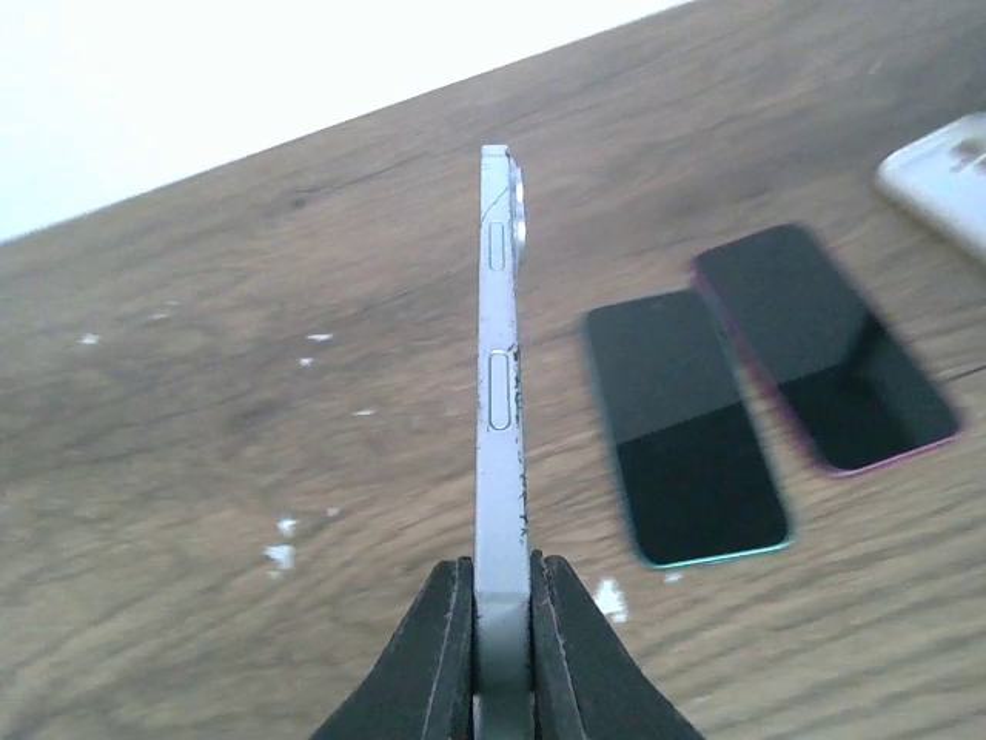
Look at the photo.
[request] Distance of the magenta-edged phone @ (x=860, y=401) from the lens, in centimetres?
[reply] 28.3 cm
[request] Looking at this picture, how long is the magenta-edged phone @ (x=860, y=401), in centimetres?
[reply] 14.5 cm
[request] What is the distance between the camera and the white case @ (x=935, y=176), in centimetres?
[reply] 35.3 cm
